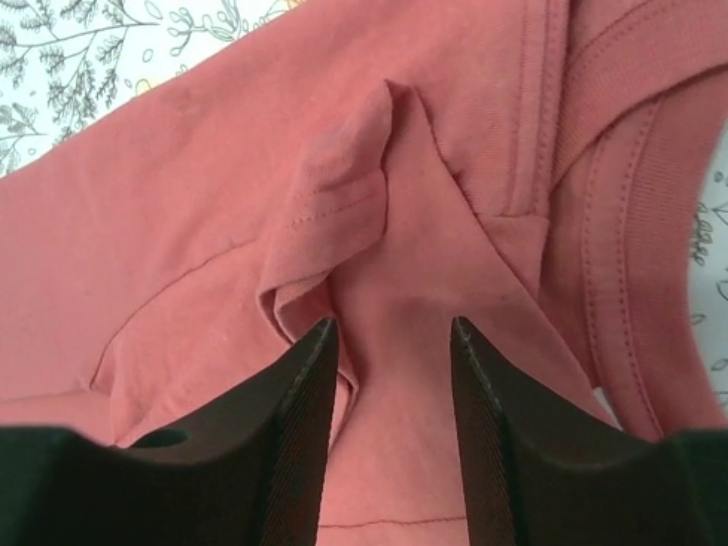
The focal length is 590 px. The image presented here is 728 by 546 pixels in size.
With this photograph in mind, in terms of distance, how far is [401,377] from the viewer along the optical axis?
0.612ft

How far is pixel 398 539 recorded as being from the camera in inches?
8.01

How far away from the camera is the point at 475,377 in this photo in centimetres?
10.3

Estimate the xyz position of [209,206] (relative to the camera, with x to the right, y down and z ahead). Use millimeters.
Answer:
(-57, -25, 220)

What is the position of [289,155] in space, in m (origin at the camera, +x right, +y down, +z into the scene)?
(-0.025, -0.040, 0.198)

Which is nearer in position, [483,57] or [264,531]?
[264,531]

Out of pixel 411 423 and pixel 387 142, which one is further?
pixel 411 423

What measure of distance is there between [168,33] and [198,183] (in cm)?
6.0

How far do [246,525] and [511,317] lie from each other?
106 mm

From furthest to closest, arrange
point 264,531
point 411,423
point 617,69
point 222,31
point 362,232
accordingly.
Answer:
1. point 222,31
2. point 411,423
3. point 362,232
4. point 617,69
5. point 264,531

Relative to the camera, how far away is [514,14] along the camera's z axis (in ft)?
0.473

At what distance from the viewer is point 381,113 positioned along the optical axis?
6.11 inches

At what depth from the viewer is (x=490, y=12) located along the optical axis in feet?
0.492

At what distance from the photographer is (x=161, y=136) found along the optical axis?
22.1 cm

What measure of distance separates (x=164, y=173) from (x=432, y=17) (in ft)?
0.392

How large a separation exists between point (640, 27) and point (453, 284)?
80 mm

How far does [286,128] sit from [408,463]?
11.9 cm

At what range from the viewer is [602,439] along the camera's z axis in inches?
2.88

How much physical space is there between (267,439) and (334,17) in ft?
0.462

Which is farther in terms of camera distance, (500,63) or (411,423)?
(411,423)

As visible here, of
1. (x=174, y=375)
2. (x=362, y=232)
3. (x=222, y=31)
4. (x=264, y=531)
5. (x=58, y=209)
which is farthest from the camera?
(x=58, y=209)

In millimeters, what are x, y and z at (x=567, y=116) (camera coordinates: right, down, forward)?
(52, -40, 145)

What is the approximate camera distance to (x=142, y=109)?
0.220m
